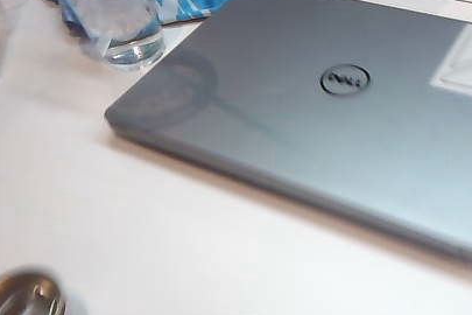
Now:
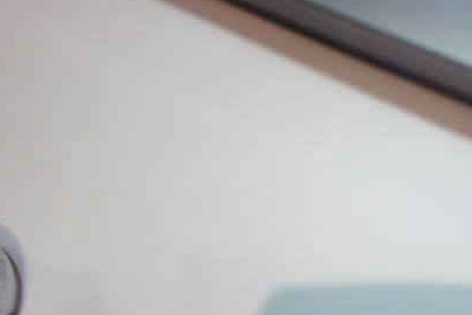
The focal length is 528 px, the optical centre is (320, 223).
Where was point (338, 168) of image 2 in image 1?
[269, 247]
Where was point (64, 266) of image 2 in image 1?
[115, 307]
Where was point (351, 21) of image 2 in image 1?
[273, 176]
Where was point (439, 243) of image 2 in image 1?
[321, 279]
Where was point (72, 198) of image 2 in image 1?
[118, 272]
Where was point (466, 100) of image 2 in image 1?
[333, 213]
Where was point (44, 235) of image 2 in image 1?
[102, 292]
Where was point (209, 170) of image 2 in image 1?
[198, 253]
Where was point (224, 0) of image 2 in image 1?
[203, 167]
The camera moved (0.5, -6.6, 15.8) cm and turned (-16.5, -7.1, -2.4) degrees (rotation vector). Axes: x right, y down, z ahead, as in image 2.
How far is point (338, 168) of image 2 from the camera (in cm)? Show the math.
Same point in image 1: (269, 247)
Lens distortion: small
With the camera's turn undone = (269, 247) rotated by (16.5, 7.1, 2.4) degrees = (337, 92)
Shift in y = 92 - 168 = -76 px
Pixels from centre = 92 - 223 = -131 px
Depth = (focal length * move down - pixels from centre * move ahead) / shift = (528 * (-6.6) - (-131) * 15.8) / (-76) = (-3484.8 - (-2069.8)) / (-76) = -1415 / (-76) = 18.6 cm
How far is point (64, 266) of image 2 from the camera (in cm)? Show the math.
Same point in image 1: (115, 307)
Lens distortion: small
With the camera's turn undone = (115, 307) rotated by (16.5, 7.1, 2.4) degrees = (188, 146)
Shift in x = 188 - 64 = 124 px
Pixels from centre = 188 - 320 = -132 px
Depth = (focal length * move right - pixels from centre * move ahead) / shift = (528 * 0.5 - (-132) * 15.8) / 124 = (264 - (-2085.6)) / 124 = 2349.6 / 124 = 18.9 cm
